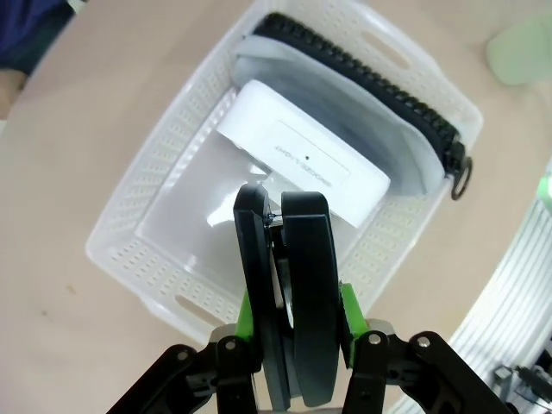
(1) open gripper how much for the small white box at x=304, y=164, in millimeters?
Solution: Looks like 47 mm.
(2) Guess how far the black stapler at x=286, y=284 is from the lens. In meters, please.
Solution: The depth is 0.127 m.
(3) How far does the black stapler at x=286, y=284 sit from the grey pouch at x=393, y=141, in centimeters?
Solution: Roughly 14.7 cm.
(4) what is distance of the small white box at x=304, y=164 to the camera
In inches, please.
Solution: 8.6 in, roughly.
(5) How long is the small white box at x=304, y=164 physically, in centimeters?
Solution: That's around 13.0 cm.
